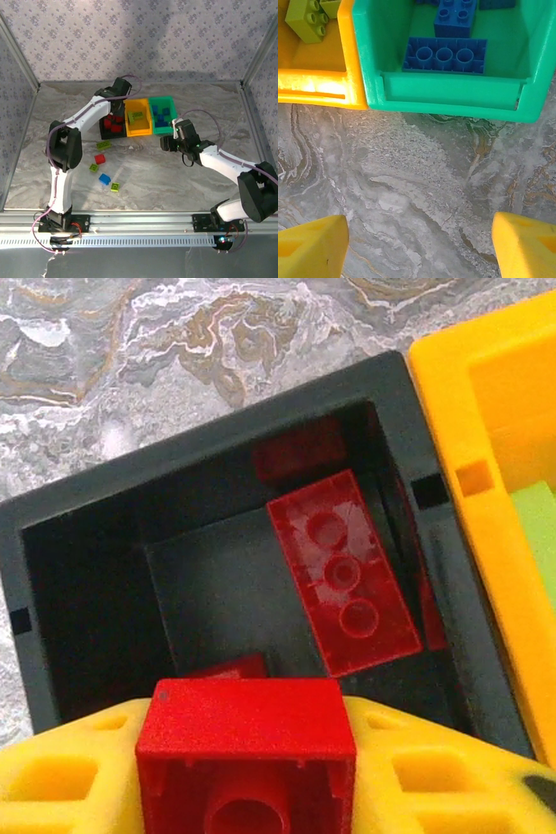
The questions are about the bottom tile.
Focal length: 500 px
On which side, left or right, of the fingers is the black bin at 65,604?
Left

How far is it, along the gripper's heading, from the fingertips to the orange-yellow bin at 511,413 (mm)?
59 millimeters

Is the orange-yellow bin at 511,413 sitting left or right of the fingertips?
Right

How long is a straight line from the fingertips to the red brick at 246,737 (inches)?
0.9 inches

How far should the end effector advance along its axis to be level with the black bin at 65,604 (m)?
0.058 meters

